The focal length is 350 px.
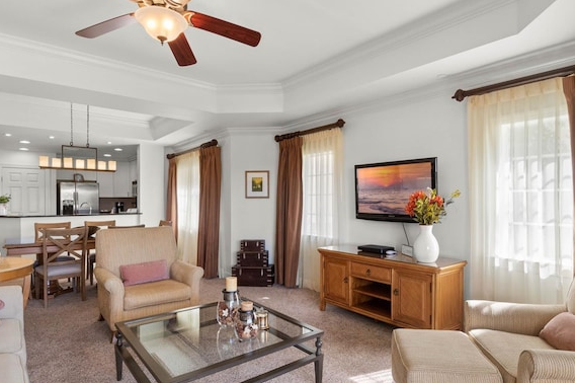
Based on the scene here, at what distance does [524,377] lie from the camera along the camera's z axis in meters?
1.51

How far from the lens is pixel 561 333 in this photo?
187 centimetres

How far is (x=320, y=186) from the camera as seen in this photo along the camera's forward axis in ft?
15.4

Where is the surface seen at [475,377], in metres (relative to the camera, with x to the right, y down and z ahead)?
(0.90, 0.89, 1.64)

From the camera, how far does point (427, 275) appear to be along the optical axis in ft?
9.44

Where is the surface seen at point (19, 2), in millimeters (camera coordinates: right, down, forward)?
(-1943, -1372, 2577)

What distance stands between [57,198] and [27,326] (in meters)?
5.62

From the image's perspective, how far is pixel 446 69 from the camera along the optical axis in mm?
2978

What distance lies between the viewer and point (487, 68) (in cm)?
296

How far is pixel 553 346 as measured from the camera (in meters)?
1.90

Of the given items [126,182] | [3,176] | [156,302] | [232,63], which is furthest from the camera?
[126,182]

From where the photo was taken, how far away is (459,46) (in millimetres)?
2653

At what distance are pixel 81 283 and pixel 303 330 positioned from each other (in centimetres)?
330

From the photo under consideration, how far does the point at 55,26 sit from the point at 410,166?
3.44 meters

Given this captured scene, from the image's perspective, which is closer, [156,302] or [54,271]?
[156,302]

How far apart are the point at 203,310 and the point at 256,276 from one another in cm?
225

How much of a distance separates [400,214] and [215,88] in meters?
2.74

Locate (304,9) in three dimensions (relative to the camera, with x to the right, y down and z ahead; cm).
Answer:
(13, -140, 266)

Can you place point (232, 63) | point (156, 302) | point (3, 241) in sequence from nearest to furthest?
point (156, 302), point (232, 63), point (3, 241)

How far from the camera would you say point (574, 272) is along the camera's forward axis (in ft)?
7.86

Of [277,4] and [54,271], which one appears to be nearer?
[277,4]

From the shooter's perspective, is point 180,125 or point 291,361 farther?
point 180,125

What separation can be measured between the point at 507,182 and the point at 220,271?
4344 mm
